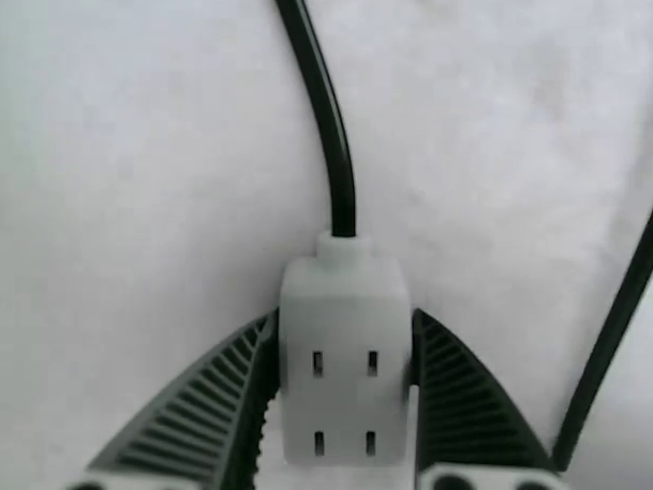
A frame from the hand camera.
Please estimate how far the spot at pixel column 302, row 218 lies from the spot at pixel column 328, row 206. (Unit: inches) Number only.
0.3
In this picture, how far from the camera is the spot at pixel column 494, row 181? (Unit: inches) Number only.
4.7
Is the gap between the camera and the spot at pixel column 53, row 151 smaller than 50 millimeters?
no
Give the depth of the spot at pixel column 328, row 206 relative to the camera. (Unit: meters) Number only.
0.120
